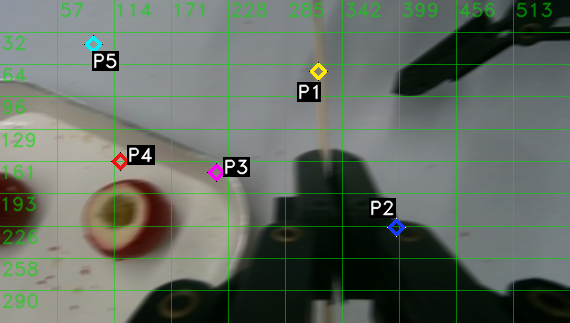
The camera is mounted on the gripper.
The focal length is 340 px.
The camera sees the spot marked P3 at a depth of 5.5 in.
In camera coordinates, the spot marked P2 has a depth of 2.7 in.
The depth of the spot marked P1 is 6.5 in.
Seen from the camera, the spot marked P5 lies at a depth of 7.2 in.
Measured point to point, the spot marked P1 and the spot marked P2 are 4.4 in apart.
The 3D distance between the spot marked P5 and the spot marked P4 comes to 2.9 in.
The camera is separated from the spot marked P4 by 6.2 in.
